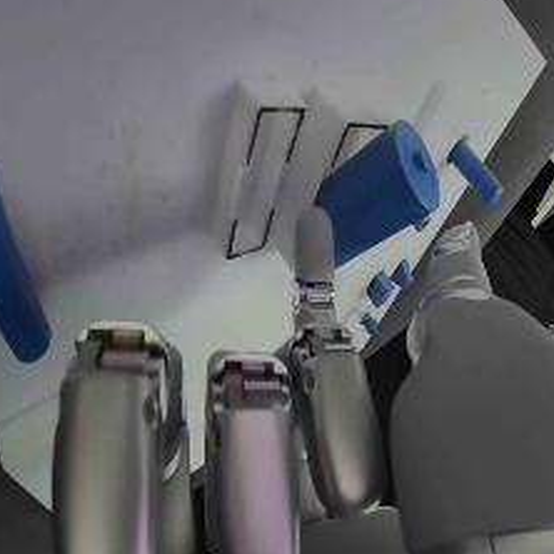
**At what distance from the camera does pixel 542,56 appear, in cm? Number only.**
21.0

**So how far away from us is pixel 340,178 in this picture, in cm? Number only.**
12.9

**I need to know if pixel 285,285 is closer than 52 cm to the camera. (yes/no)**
yes

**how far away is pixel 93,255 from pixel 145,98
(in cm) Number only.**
4.8

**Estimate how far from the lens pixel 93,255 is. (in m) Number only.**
0.114

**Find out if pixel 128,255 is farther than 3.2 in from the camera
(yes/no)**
yes

